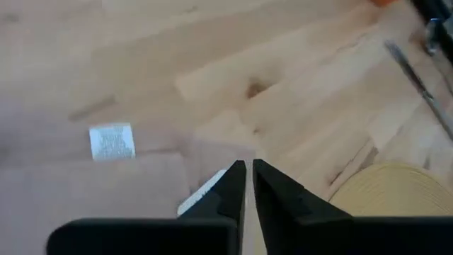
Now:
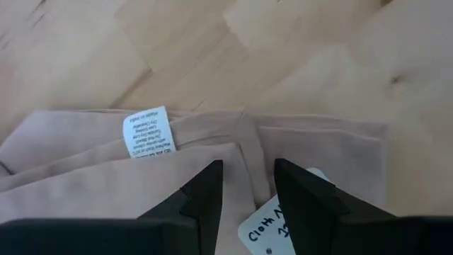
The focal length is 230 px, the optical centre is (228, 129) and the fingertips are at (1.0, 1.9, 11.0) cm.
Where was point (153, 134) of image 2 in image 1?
[118, 144]
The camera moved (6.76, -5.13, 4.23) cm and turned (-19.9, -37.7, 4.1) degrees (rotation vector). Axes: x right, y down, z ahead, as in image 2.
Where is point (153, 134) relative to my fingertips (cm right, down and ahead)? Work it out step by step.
In image 1: (118, 144)
Lens distortion: small
Without the rotation = (118, 144) rotated by (19.9, 37.7, -4.1) degrees = (276, 64)
Parallax in x = 276 - 153 = 123 px
Pixels from centre = 276 - 228 = 48 px
Depth = (focal length * move right - pixels from centre * move ahead) / parallax = (230 * 6.76 - 48 * 4.23) / 123 = (1554.8 - 203.04) / 123 = 1351.76 / 123 = 11.0 cm
Right of the camera = (x - centre x) * depth / focal length = (153 - 228) * 11.0 / 230 = -3.6 cm
Down from the camera = (y - centre y) * depth / focal length = (134 - 129) * 11.0 / 230 = 0.2 cm
From the fingertips = (right, down, depth) - fingertips = (-3.6, 0.2, 11.0) - (1.0, 1.9, 11.0) = (-4.6, -1.7, 0.0) cm
Between the fingers? maybe
